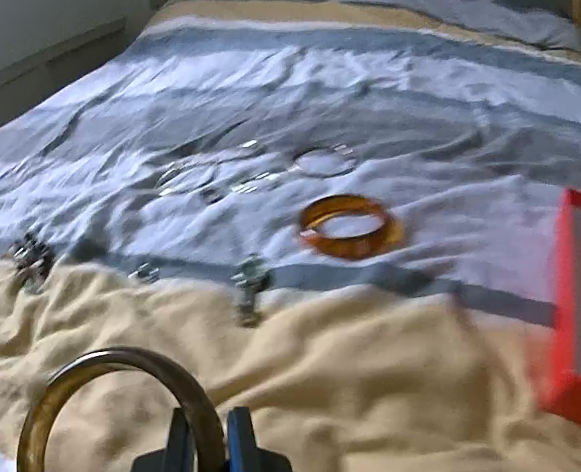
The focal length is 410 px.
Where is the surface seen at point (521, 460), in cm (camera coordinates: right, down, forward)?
(13.0, 10.8, 17.0)

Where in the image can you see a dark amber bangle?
(35, 443)

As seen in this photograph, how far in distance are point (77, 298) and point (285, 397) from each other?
182mm

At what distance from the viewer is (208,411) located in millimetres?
106

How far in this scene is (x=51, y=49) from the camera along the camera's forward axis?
4.815ft

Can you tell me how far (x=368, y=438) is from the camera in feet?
0.603

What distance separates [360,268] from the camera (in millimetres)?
283

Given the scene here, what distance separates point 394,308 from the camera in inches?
9.96

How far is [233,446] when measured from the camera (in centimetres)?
9.4

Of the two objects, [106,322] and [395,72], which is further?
[395,72]

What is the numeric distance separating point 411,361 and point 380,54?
819 millimetres

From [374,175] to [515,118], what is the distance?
1.059 ft

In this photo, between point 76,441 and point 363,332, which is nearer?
point 76,441

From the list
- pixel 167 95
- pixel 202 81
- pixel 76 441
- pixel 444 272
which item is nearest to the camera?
pixel 76 441

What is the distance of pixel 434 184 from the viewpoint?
1.242ft

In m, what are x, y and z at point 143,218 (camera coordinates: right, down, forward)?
(-0.133, -0.018, 0.362)

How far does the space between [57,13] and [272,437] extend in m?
1.966

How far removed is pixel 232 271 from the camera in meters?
0.301
